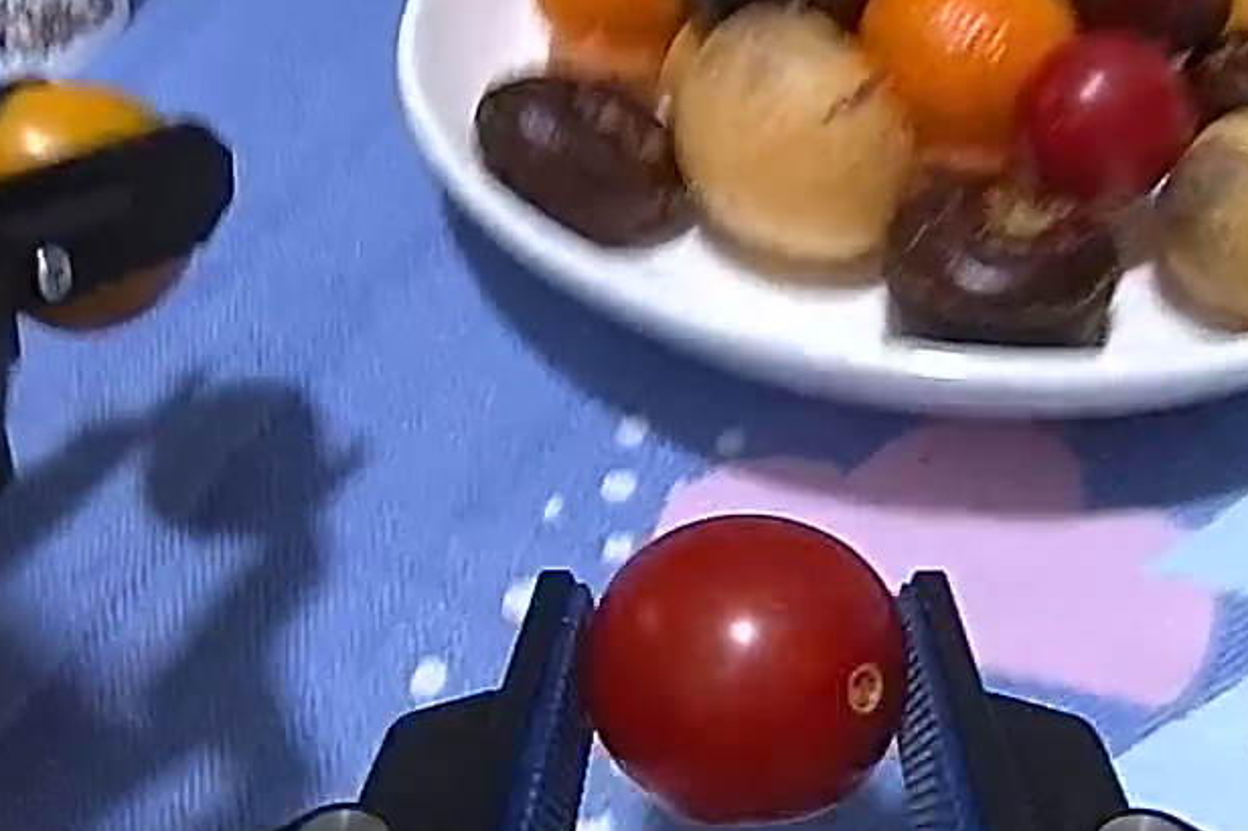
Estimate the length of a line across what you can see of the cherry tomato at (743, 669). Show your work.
Actual size ≈ 2.8 cm
Opposite edges: (737, 515), (750, 821)
Size in pixels = √((750 - 737)² + (821 - 515)²) = 306 px
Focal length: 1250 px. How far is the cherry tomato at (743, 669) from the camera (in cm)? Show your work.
Distance = focal length × actual size / size in pixels = 1250 × 2.8 / 306 = 11.4 cm
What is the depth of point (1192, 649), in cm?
17.8
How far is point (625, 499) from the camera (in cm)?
21.1
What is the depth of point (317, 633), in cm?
19.6
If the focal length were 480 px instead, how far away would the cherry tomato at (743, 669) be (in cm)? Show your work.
Distance = focal length × actual size / size in pixels = 480 × 2.8 / 306 = 4.4 cm
